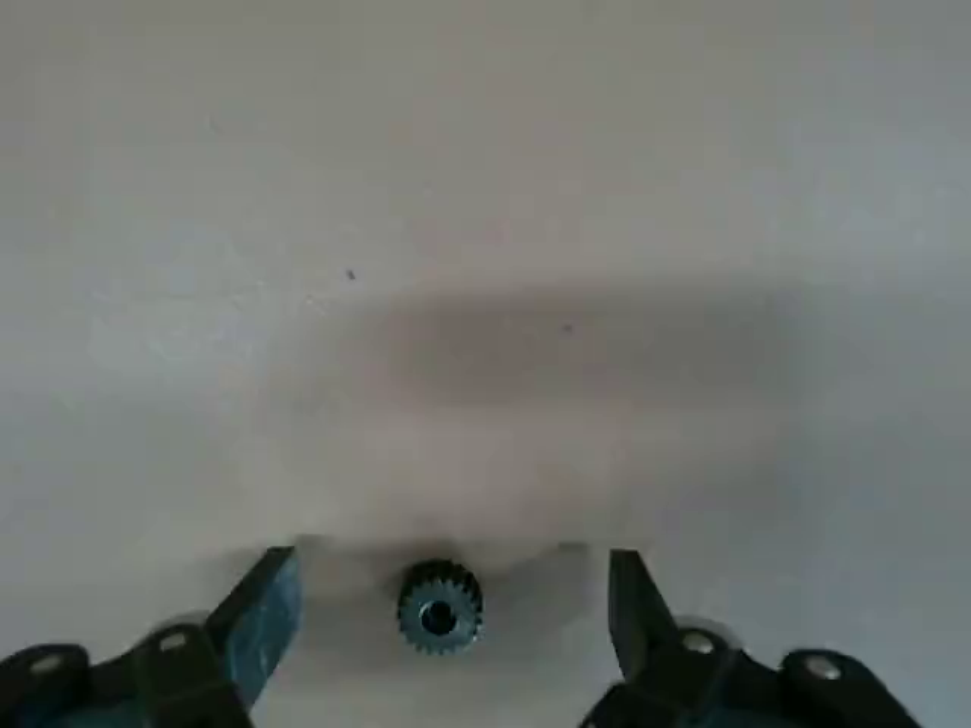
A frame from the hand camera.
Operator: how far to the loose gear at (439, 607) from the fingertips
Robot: 12 mm
